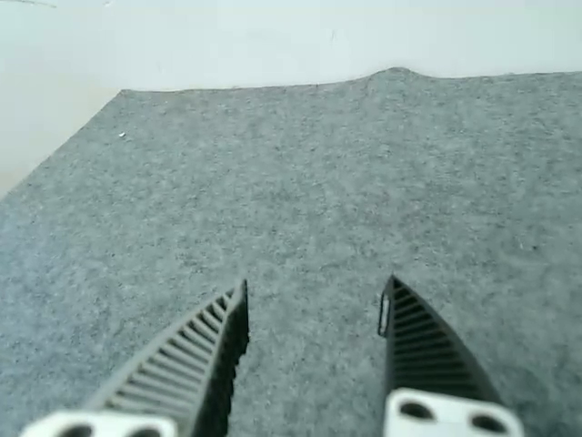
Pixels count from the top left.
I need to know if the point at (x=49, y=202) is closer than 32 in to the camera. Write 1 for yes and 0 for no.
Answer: 1
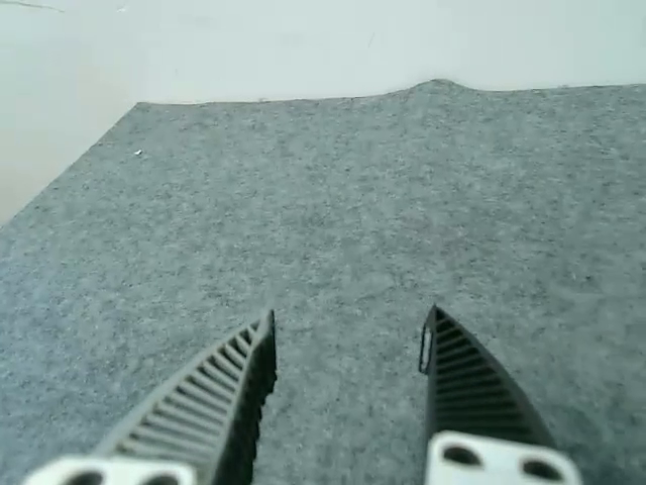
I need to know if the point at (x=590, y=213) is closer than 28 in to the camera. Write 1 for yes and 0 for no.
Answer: 1
